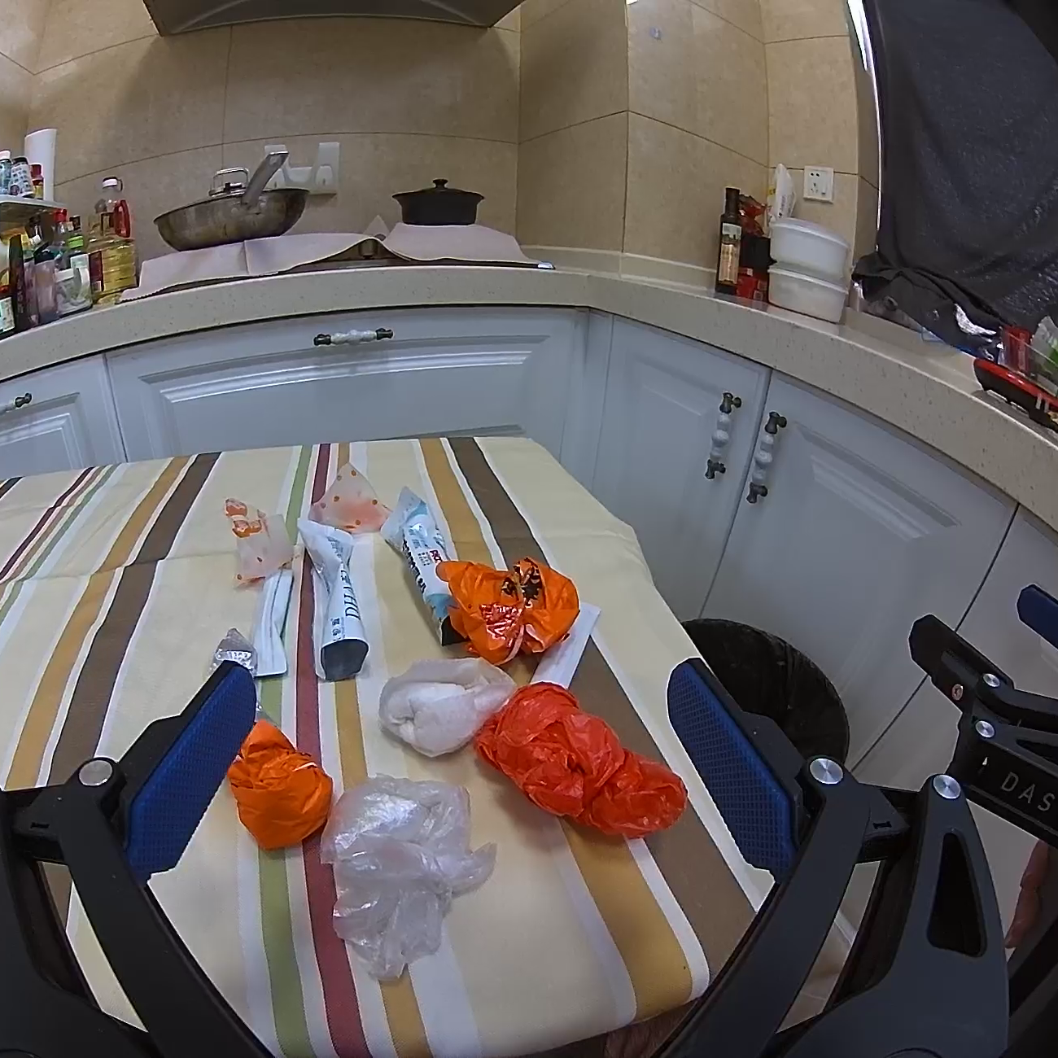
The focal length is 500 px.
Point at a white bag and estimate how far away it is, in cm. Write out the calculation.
Pixel: (436, 706)
Edge pixels: (409, 668), (476, 730)
Span in the image = √((476 - 409)² + (730 - 668)²) = 91 px
Physical span ≈ 4.0 cm
Distance = focal length × physical span / span in the image = 500 × 4.0 / 91 = 22.0 cm
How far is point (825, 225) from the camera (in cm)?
74.8
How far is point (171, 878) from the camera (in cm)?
14.5
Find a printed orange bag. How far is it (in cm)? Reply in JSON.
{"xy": [526, 608], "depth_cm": 26.4}
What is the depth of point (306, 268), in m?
0.674
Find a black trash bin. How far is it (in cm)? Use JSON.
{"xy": [757, 666], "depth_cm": 53.5}
